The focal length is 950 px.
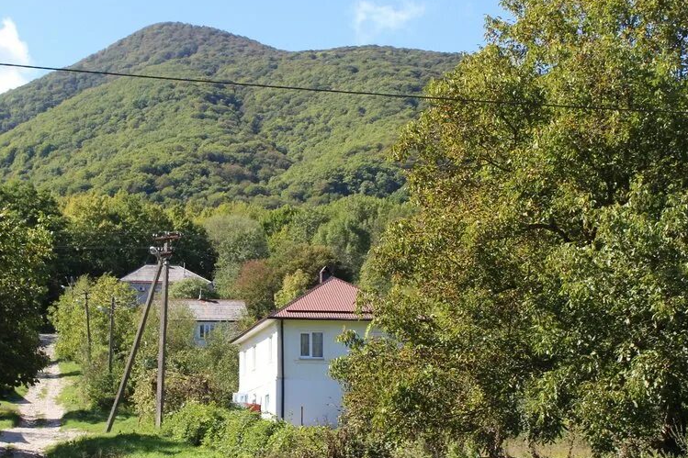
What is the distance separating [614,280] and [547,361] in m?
3.10

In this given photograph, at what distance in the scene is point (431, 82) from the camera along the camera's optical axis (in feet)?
64.3

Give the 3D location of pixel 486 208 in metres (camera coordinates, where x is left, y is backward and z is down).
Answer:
(-2.45, -16.47, -0.35)

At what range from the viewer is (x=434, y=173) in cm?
1903

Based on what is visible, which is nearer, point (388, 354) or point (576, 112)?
point (576, 112)

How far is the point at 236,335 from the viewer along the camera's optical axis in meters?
54.8

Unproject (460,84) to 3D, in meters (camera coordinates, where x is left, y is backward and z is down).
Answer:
(-2.20, -18.02, -2.72)

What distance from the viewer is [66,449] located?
102ft

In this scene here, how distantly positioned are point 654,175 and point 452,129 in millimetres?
3997

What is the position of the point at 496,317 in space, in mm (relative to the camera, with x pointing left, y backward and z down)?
(-2655, -16715, 1538)

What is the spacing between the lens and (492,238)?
1645 centimetres

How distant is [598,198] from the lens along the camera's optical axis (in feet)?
53.0

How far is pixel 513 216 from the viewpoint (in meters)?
16.0

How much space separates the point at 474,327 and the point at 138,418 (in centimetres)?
2773

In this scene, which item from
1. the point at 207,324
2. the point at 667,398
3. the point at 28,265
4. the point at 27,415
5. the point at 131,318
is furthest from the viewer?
the point at 207,324

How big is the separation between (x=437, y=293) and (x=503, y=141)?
3019 millimetres

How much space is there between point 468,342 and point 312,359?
22866 millimetres

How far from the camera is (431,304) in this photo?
17.9m

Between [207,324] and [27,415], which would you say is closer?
[27,415]

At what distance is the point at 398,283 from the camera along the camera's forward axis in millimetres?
18726

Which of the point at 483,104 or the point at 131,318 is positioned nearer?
the point at 483,104

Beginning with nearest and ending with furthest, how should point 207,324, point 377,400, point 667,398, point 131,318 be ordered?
point 667,398 < point 377,400 < point 131,318 < point 207,324

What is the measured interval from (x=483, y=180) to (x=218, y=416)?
1616 centimetres
